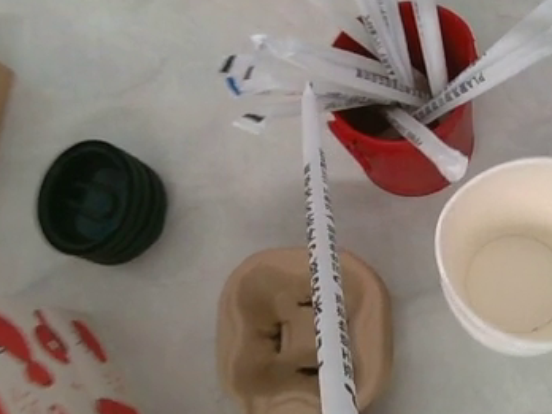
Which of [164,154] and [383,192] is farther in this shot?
[164,154]

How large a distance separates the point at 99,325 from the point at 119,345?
0.082ft

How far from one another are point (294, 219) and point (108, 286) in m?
0.16

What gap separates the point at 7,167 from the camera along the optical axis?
588 millimetres

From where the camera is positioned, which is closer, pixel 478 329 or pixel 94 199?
pixel 478 329

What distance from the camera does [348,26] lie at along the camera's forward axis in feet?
1.27

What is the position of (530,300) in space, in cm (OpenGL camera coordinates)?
(15.5, -5.7, -36.4)

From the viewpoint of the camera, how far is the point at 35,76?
1.995ft

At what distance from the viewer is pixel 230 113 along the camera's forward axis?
1.763 feet

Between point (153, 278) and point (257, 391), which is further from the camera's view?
point (153, 278)

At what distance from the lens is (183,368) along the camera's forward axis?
0.49m

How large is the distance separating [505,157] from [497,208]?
0.472 ft

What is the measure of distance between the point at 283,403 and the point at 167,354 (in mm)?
153

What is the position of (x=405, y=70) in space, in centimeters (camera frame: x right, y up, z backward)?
(8.6, 9.1, -41.1)

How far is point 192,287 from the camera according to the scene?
50.3cm

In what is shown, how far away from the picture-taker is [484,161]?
1.518ft

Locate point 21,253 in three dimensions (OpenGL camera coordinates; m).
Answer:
(-0.216, -0.040, -0.558)

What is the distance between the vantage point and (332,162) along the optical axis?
0.50m

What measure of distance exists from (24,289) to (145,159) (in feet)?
0.49

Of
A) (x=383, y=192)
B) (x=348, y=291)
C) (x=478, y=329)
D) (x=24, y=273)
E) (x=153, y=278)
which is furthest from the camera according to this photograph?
(x=24, y=273)

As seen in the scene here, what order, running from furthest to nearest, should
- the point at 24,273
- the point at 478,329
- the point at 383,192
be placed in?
the point at 24,273 > the point at 383,192 > the point at 478,329

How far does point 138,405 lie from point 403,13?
346mm

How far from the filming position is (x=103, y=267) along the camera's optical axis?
0.53 m
